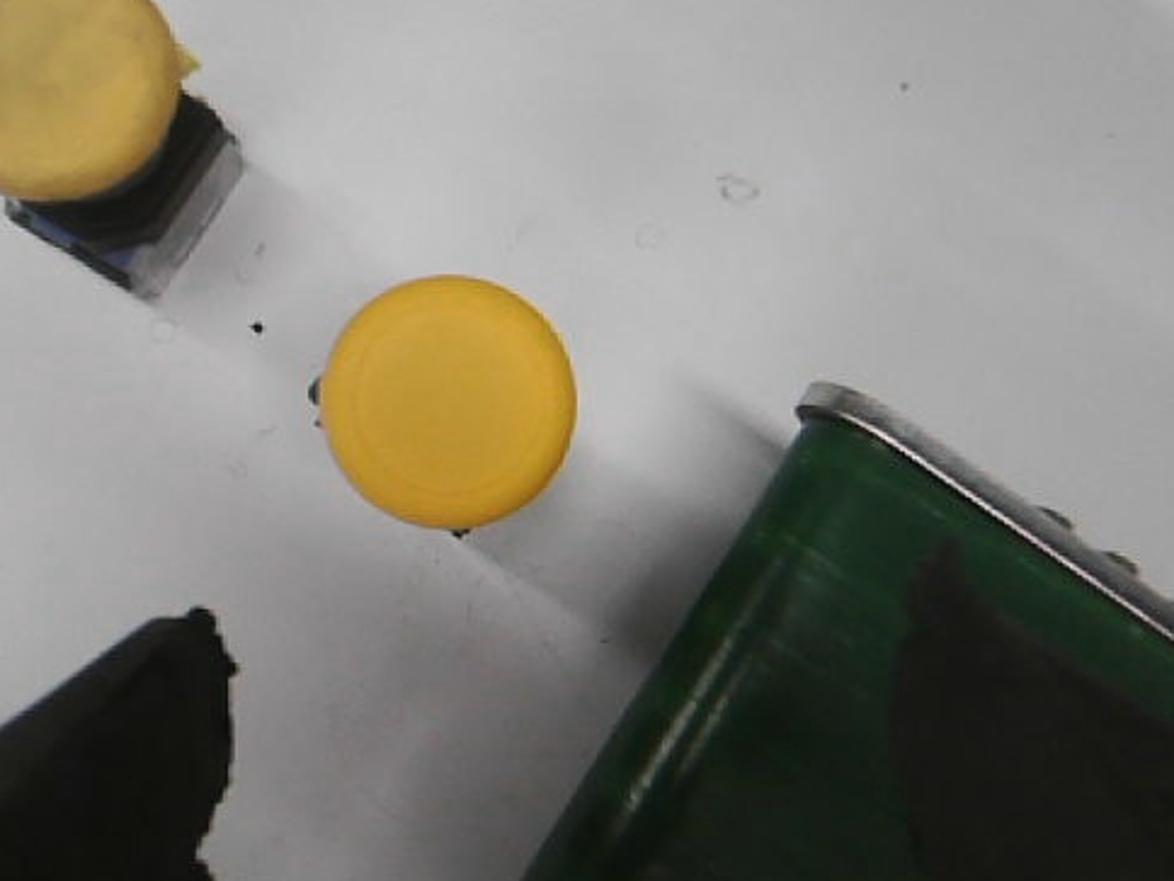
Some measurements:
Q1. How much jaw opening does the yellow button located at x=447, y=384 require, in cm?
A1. 3.8 centimeters

